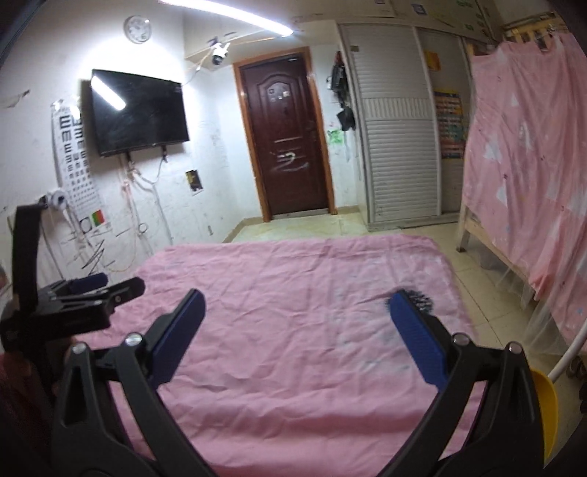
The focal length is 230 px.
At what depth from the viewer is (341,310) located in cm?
23.3

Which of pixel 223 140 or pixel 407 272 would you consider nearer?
pixel 407 272

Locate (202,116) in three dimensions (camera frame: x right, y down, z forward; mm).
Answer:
(-980, -1181, 1972)

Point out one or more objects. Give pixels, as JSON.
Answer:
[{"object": "yellow container", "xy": [547, 411]}]

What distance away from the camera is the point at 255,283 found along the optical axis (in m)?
0.309

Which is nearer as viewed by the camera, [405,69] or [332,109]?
[405,69]

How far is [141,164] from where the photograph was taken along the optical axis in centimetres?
118.3

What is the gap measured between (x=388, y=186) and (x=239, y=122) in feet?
5.914

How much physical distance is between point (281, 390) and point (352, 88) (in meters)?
2.019

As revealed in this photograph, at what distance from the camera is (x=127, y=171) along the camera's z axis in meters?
1.055

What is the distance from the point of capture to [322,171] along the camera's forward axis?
2.591m

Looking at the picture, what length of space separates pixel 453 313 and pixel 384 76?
79.84 inches

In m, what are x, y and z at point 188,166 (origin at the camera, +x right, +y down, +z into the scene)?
(-0.949, -0.571, 1.759)

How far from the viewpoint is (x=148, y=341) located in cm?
6.4

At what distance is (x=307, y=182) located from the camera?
266.1 centimetres

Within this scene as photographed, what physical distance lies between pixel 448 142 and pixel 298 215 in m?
1.911

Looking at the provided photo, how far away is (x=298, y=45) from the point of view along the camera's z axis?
1.878m

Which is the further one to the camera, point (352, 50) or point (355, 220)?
point (355, 220)
